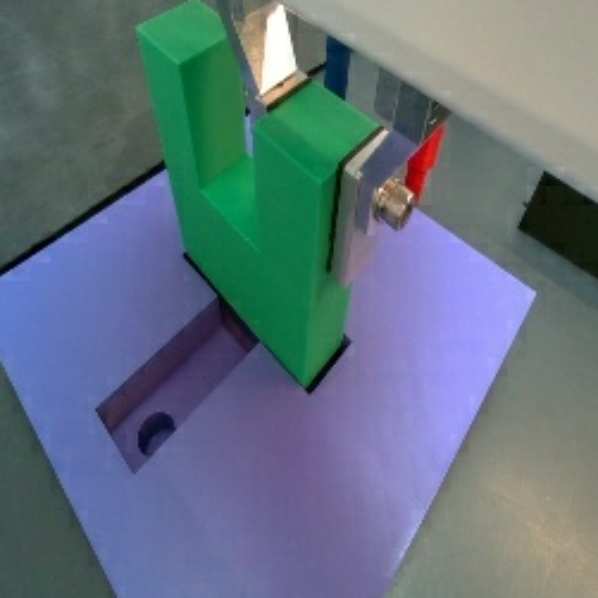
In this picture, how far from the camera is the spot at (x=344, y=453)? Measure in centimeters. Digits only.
16.7

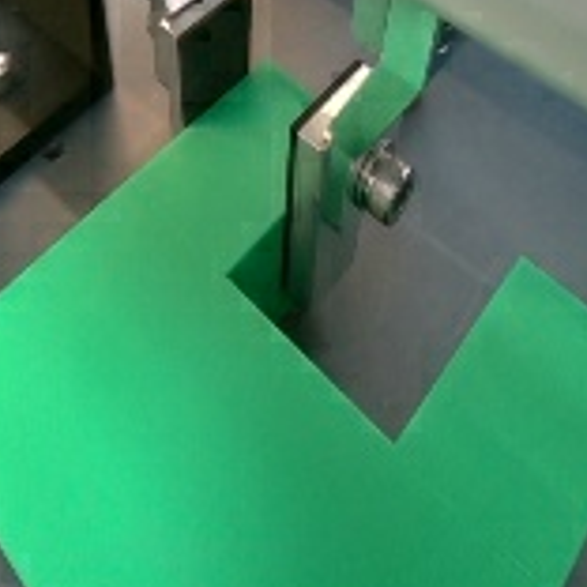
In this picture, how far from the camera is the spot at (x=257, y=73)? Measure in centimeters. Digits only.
15.0

